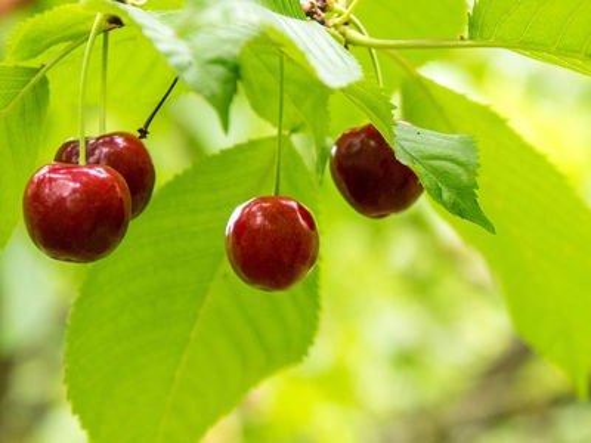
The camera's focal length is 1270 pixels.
Q1. When you look at this picture and think about how far things are from the camera, which would you say is nearer, the dark red cherry seen at (77,210) or the green leaf seen at (535,237)?
A1. the dark red cherry

Q2. Compute the depth of the spot at (503,129) in camera coordinates. (Unit: cm)
A2. 30.7cm

Q3. Estimate the distance between the camera and the spot at (246,265). (Unit: cm)
A3. 26.0cm

Q4. Compute the depth of the spot at (183,194) in camera coordinates. (Unit: cm)
A4. 30.4cm

Q5. Camera-to-spot at (449,174) range (cm)?
A5. 23.8cm

Q6. I want to know how far the dark red cherry seen at (77,210) is from the green leaf seen at (535,237). (Unit: cm)
A6. 12.9cm

Q7. How far apart, point to point, are the spot at (183,194) and the spot at (449,174) (cm)?
A7. 8.9cm

